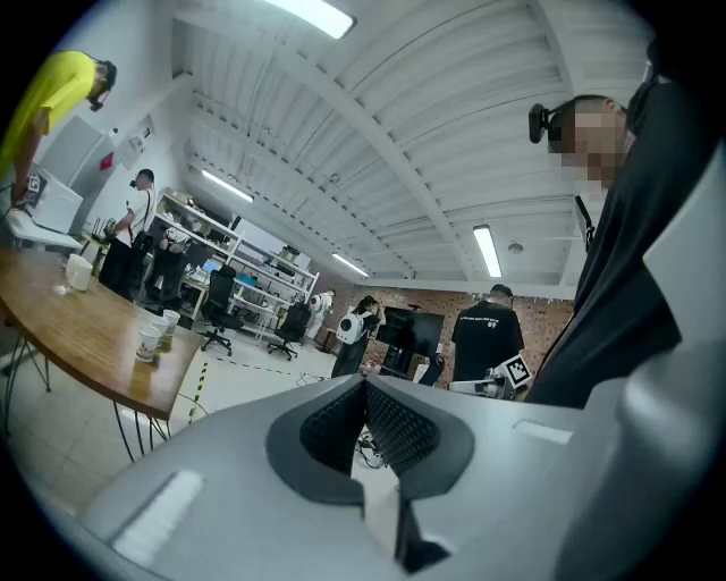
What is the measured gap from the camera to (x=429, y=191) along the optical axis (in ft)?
6.165

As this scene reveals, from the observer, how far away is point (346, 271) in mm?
5145

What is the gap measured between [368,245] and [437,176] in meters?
2.325

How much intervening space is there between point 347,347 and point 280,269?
8.371 ft

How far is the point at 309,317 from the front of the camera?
3771mm

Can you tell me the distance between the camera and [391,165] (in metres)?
1.517

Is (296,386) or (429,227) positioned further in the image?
(429,227)

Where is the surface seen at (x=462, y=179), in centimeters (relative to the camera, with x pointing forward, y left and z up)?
(155.2, -113.6, 122.3)

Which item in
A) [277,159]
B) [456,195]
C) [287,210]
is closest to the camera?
[456,195]

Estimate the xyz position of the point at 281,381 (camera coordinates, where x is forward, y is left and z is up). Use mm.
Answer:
(1998, 1053, -1245)

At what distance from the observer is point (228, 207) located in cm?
308.5

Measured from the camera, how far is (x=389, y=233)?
307.7 centimetres

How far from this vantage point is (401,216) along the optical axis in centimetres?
253.5

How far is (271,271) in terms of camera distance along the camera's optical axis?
378.0 cm

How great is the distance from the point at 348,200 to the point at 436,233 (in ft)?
4.979

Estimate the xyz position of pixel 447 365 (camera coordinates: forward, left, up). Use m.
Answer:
(2.700, -1.547, -1.377)

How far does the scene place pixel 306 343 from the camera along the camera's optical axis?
4.934 meters

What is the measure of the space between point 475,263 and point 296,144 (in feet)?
11.518

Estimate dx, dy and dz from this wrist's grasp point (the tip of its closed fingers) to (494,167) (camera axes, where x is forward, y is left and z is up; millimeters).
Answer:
(1129, -1336, 1283)

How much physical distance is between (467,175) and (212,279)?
10.918 ft

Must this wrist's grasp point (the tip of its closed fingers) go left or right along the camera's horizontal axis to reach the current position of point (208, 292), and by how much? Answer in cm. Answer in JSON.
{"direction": "left", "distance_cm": 217.4}

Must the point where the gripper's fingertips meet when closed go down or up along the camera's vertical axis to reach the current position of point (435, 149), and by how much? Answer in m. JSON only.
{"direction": "up", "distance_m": 1.470}

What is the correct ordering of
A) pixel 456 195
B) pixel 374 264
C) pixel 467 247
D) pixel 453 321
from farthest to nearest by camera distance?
1. pixel 374 264
2. pixel 453 321
3. pixel 467 247
4. pixel 456 195

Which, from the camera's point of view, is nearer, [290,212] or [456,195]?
[456,195]

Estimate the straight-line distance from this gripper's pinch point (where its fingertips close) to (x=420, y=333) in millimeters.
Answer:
2783

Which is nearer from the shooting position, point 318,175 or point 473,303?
point 318,175

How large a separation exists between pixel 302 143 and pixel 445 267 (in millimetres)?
3373
